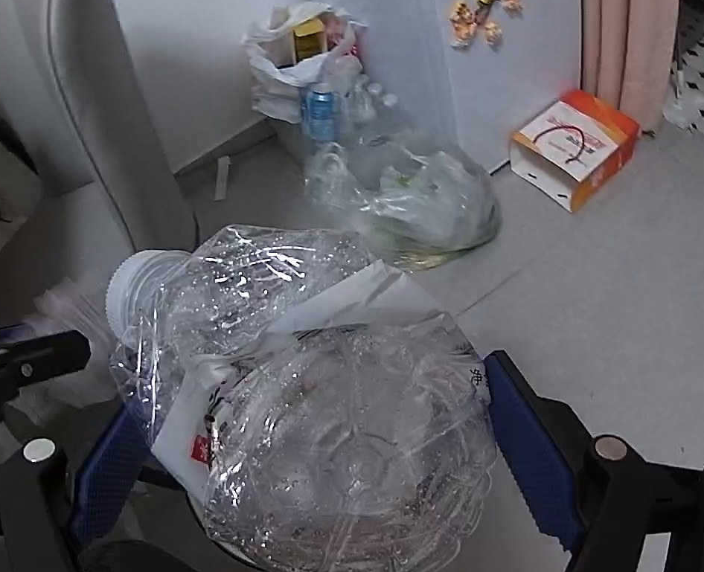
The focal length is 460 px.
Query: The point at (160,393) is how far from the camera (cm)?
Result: 9.4 cm
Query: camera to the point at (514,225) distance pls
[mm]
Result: 955 mm
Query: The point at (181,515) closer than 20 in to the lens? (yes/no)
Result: no
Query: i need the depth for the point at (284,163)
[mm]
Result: 1248 mm
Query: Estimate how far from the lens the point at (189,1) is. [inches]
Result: 35.6 in
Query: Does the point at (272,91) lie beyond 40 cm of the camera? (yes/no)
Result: yes
